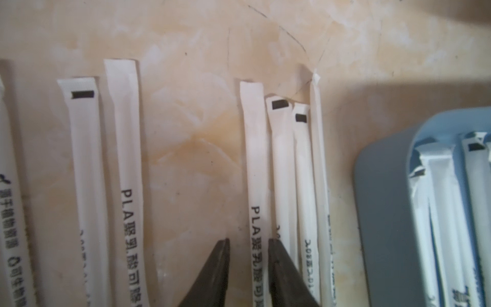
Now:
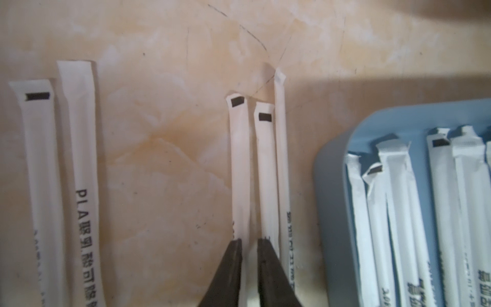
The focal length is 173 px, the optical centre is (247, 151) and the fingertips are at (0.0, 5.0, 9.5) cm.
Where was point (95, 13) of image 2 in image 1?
[139, 13]
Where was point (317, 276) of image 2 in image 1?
[359, 281]
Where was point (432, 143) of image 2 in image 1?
[468, 147]
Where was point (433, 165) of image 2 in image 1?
[469, 169]
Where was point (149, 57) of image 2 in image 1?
[191, 57]
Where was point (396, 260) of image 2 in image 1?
[439, 266]
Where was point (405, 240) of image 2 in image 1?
[450, 245]
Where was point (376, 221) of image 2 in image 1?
[419, 226]
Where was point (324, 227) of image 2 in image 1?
[364, 231]
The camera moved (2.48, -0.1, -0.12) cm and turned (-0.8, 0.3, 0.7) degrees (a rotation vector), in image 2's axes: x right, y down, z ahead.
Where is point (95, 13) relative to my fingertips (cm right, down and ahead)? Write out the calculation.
Same point in image 1: (139, 13)
Lens distortion: small
Without the rotation = (139, 13) rotated by (0.8, -0.3, -0.7) degrees = (135, 10)
Parallax in x = 135 - 95 = 40 px
Pixels from centre = 135 - 247 = -112 px
Depth = (focal length * move right - pixels from centre * move ahead) / parallax = (173 * 2.48 - (-112) * (-0.12)) / 40 = (429.04 - 13.44) / 40 = 415.6 / 40 = 10.4 cm
Right of the camera ≈ -9.2 cm
Down from the camera ≈ -7.8 cm
From the fingertips = (right, down, depth) - fingertips = (-9.2, -7.8, 10.4) - (0.0, 5.0, 9.5) = (-9.2, -12.8, 0.9) cm
Would closing now pinch that exact spot? no
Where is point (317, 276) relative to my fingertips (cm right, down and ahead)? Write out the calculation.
Same point in image 1: (359, 281)
Lens distortion: small
Without the rotation = (359, 281) rotated by (0.8, -0.3, -0.7) degrees = (358, 275)
Parallax in x = 358 - 317 = 41 px
Pixels from centre = 358 - 247 = 111 px
Depth = (focal length * move right - pixels from centre * move ahead) / parallax = (173 * 2.48 - 111 * (-0.12)) / 41 = (429.04 - (-13.32)) / 41 = 442.36 / 41 = 10.8 cm
Right of the camera ≈ 4.4 cm
Down from the camera ≈ 7.3 cm
From the fingertips = (right, down, depth) - fingertips = (4.4, 7.3, 10.8) - (0.0, 5.0, 9.5) = (4.4, 2.3, 1.3) cm
Would closing now pinch that exact spot? no
